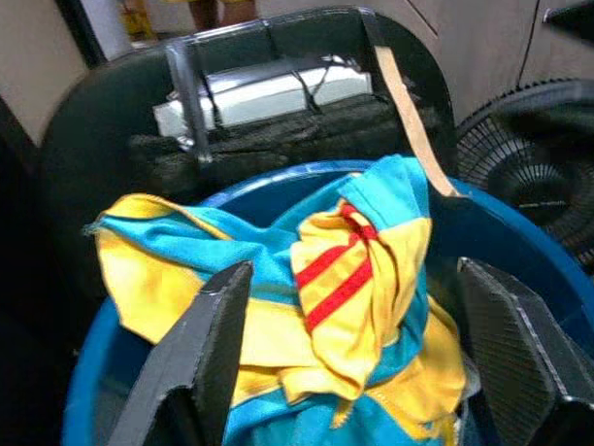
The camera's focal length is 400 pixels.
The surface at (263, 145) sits 0.310 m from the camera.
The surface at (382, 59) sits 0.345 m from the camera.
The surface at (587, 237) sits 0.588 m from the camera.
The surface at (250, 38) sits 0.346 m from the camera.
